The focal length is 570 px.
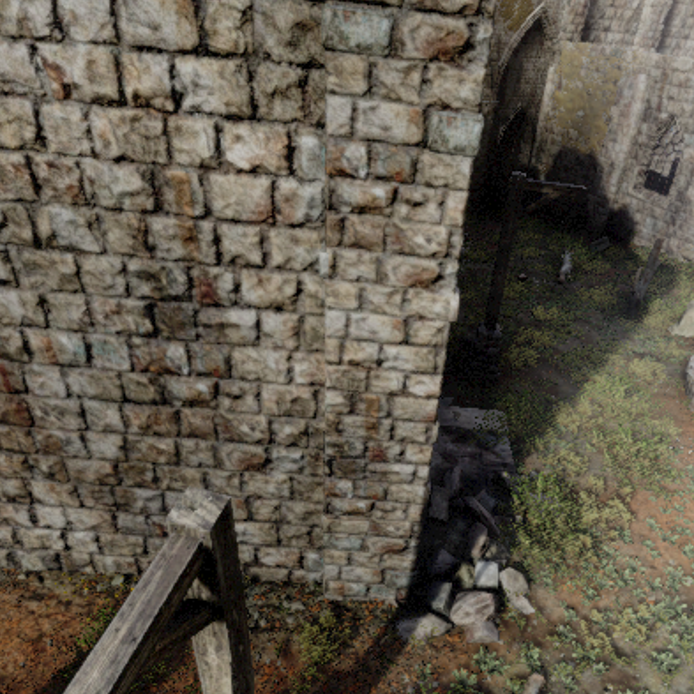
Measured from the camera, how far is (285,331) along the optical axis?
6.40m

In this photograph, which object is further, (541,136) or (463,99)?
(541,136)

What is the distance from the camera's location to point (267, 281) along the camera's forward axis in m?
6.13

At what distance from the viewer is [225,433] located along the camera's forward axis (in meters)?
7.25

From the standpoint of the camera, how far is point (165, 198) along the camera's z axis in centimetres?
581

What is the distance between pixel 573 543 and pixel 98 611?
7169 millimetres

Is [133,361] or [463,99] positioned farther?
[133,361]

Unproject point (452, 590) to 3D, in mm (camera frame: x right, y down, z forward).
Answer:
(1566, 3596, 7989)

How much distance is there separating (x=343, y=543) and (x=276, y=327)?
127 inches

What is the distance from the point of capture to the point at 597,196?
24.3 meters

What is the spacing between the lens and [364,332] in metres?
5.97

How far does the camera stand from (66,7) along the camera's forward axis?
16.7 ft

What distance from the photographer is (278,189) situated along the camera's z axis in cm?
563

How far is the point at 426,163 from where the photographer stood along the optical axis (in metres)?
5.05

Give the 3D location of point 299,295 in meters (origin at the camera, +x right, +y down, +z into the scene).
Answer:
(-0.48, -0.53, 6.16)

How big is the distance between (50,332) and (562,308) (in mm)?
14387

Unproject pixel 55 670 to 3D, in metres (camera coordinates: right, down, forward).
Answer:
(-3.72, 4.19, 7.58)

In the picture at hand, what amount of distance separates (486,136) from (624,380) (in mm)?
15849

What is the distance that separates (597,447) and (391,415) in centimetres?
667

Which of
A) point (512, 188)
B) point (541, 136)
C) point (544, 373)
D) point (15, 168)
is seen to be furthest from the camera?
point (541, 136)

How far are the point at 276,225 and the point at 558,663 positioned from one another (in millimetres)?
6738

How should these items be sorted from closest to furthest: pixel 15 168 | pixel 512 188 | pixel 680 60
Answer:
pixel 15 168
pixel 512 188
pixel 680 60

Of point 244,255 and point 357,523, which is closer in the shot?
point 244,255
